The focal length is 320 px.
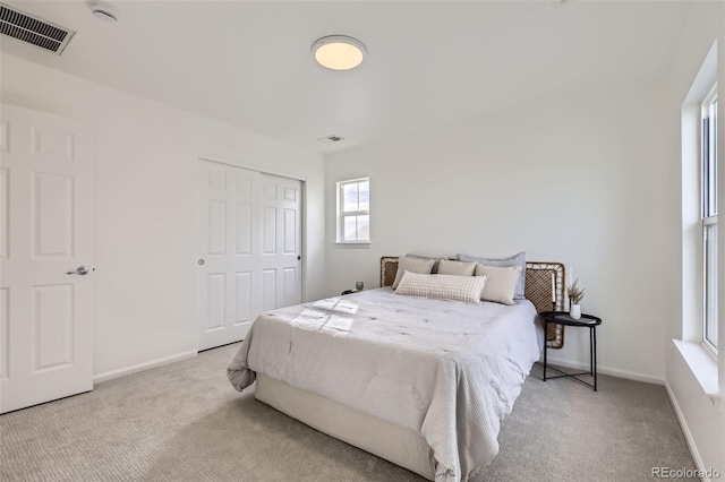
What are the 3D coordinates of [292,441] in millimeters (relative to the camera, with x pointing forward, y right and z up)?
(1921, -412, -1190)

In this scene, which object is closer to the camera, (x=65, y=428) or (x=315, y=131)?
(x=65, y=428)

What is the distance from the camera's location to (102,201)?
281cm

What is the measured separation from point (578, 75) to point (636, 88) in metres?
0.60

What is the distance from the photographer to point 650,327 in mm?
2717

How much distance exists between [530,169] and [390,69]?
1.77m

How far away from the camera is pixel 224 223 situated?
3.80 metres

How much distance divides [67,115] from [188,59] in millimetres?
1189

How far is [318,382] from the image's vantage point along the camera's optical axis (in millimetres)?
1904

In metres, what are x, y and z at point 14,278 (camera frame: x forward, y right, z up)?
(2.28, -2.45, -0.27)

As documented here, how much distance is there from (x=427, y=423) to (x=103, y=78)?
3508 millimetres

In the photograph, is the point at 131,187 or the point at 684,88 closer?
the point at 684,88

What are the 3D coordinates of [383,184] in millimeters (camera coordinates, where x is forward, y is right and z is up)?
(4383, 283, 757)

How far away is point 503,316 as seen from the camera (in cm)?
238

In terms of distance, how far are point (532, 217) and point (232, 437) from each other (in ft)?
10.3

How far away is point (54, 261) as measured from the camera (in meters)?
2.45

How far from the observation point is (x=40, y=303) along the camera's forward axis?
2.38 m

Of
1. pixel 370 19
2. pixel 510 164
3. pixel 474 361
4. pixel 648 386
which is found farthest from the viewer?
pixel 510 164

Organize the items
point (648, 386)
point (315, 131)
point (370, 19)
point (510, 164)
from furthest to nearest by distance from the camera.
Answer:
point (315, 131), point (510, 164), point (648, 386), point (370, 19)

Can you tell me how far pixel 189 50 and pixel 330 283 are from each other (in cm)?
343

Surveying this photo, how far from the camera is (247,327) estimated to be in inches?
159

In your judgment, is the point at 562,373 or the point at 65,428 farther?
the point at 562,373

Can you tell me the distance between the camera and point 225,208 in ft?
12.5
